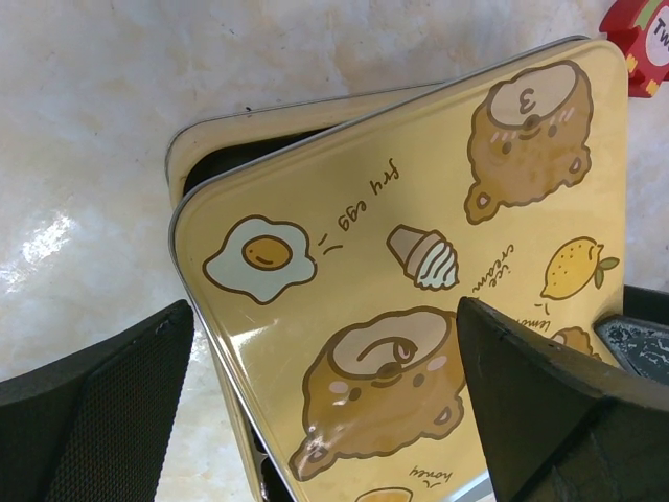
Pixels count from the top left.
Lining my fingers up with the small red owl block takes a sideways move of 17.3 cm to the right.
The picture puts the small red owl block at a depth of 23.6 cm.
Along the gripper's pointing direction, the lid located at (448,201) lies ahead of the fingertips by 3.8 cm.
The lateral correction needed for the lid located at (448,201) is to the right.
